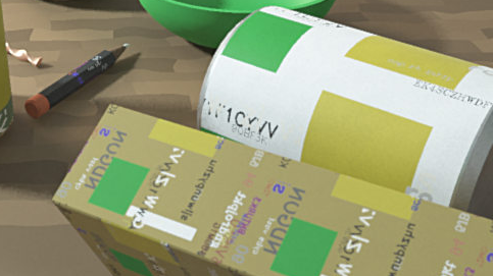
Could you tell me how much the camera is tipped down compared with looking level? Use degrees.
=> 31
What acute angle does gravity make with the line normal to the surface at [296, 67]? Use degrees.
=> 38
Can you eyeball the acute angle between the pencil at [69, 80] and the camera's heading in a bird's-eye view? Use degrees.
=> 23
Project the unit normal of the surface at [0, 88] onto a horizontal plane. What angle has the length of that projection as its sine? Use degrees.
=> 90
